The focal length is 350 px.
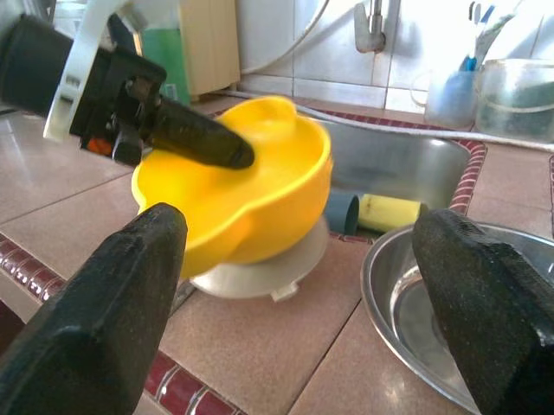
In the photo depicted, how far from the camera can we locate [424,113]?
21.01 inches

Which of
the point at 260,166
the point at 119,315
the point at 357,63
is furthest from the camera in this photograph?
the point at 357,63

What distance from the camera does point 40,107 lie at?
158mm

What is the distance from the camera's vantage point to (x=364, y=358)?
0.575 ft

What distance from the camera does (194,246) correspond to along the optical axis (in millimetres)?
131

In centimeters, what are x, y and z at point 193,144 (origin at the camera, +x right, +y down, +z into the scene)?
(-4.9, -3.4, 20.5)

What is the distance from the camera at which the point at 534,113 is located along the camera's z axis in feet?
1.325

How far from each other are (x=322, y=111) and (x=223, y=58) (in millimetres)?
223

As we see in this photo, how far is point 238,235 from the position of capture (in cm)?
14.5

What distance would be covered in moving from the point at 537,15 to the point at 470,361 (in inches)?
22.06

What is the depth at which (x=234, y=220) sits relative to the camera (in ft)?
0.458

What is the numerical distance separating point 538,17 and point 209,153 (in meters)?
0.502

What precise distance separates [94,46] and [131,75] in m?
0.020

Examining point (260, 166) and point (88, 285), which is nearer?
point (88, 285)

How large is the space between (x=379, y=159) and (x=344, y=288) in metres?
0.382

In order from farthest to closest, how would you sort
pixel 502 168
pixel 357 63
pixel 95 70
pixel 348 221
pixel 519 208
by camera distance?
pixel 357 63 > pixel 348 221 > pixel 502 168 > pixel 519 208 > pixel 95 70

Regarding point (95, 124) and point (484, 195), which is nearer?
point (95, 124)

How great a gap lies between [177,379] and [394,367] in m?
0.106

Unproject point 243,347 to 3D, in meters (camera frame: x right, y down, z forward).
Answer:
(-0.017, 0.076, 0.182)

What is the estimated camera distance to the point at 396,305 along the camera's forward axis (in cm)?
19.1

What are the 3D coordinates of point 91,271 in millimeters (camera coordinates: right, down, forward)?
(-34, 13, 63)

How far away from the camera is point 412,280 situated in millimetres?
210
